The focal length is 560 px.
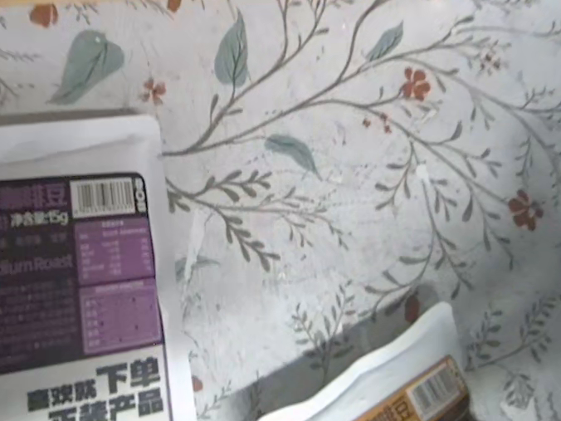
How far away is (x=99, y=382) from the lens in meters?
0.172

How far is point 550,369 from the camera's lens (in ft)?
0.889

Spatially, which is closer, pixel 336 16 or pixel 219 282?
pixel 219 282

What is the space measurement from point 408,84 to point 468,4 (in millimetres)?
60

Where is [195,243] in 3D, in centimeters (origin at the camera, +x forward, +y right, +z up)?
(20.4, -3.2, -1.1)

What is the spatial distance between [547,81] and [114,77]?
0.720ft

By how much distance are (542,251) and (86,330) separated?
20.9cm

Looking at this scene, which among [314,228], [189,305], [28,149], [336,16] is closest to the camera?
[28,149]

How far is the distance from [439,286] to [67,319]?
15.3cm

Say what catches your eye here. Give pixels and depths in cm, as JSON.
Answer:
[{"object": "purple bag", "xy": [26, 316], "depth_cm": 16.4}]

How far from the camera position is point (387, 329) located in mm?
236

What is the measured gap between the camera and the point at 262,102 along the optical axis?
8.86 inches

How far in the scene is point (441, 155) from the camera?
0.263m

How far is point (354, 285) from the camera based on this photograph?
9.15 inches

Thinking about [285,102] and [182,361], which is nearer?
[182,361]

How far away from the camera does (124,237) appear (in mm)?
182

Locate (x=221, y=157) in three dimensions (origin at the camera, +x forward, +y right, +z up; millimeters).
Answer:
(214, -24, 20)

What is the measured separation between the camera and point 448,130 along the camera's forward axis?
0.267 meters
